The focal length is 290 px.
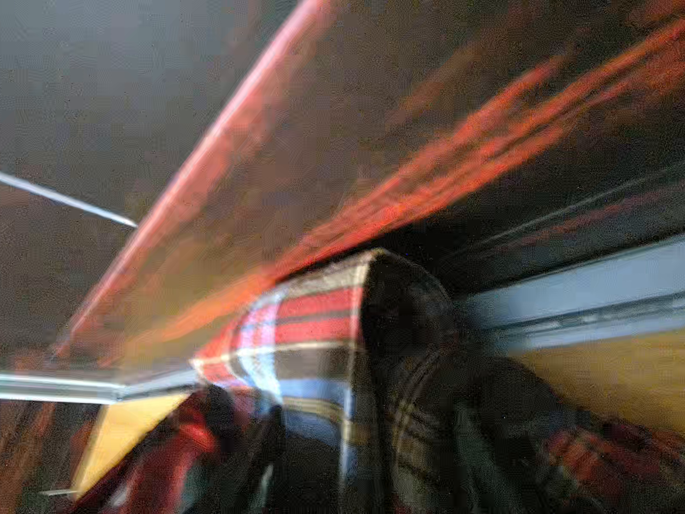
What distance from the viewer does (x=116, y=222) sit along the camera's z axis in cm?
12.2

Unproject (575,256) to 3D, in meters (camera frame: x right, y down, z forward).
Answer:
(0.123, 0.000, 0.143)

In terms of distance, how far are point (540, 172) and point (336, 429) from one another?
100 mm

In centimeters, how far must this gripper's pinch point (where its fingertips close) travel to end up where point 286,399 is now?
2.4

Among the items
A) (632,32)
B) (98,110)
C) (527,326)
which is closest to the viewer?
(632,32)

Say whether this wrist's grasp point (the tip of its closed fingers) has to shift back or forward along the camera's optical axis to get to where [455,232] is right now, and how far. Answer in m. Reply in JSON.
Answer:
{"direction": "forward", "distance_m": 0.031}

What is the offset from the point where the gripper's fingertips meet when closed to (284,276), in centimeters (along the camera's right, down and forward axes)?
(-3.8, -3.8, 7.1)

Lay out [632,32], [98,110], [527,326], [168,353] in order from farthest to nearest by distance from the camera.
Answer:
[168,353] → [527,326] → [98,110] → [632,32]

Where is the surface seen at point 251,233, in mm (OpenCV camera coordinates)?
(-39, -10, 127)

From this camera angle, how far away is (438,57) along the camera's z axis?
0.207 ft

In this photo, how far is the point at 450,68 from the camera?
6.5 cm

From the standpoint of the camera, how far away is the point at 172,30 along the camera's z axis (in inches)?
2.41

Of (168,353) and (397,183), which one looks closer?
(397,183)

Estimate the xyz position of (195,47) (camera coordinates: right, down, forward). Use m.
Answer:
(-0.032, -0.043, 0.064)

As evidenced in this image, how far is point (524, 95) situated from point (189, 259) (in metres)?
0.152

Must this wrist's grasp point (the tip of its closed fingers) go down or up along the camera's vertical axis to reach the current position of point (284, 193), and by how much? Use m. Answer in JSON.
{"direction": "up", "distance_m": 0.070}

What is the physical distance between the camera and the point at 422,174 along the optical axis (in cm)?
9.5

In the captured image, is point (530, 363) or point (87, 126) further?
point (530, 363)

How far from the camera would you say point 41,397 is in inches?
27.93

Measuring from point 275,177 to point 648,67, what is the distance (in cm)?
10.3

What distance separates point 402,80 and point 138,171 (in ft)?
0.282

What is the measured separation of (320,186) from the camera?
0.332 ft

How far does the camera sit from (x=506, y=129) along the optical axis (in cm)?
7.9

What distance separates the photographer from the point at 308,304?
10.1 centimetres

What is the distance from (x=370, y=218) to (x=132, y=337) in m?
0.284

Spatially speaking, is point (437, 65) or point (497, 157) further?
point (497, 157)

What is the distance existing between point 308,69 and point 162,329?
26.5cm
